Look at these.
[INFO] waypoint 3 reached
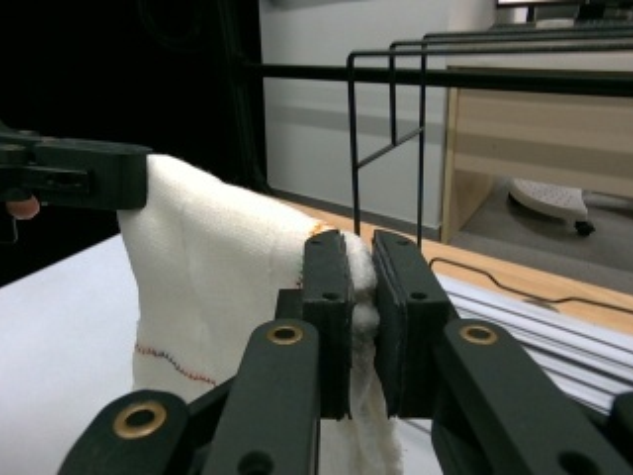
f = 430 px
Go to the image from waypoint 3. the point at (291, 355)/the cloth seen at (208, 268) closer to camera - the point at (291, 355)
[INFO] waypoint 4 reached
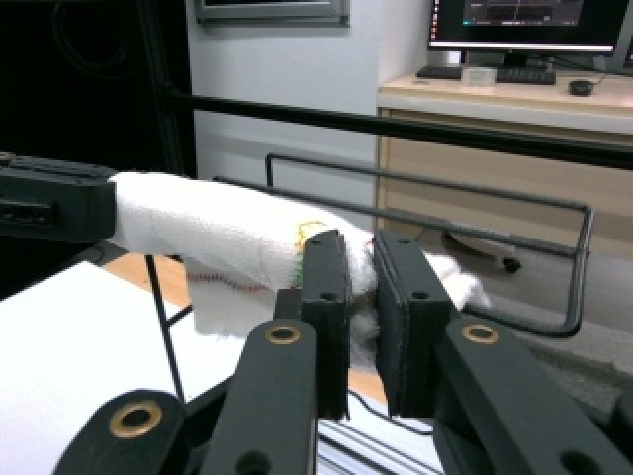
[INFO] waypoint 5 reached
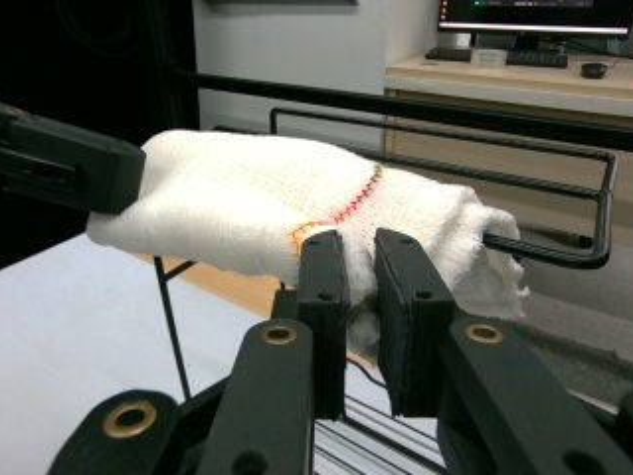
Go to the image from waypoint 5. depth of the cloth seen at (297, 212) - 0.123 m
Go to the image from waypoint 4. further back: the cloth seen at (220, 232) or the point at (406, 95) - the point at (406, 95)
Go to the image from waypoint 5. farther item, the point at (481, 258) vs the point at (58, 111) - the point at (58, 111)
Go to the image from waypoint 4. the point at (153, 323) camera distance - 0.548 m
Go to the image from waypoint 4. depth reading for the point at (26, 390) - 0.452 m
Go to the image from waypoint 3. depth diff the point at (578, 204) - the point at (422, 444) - 1.397 m
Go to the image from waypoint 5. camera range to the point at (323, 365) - 0.076 m
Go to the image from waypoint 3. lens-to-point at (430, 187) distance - 1.643 m
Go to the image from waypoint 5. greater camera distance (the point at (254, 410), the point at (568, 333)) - the point at (568, 333)
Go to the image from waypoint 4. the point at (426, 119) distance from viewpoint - 1.334 m
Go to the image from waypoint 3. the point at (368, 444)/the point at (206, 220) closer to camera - the point at (368, 444)
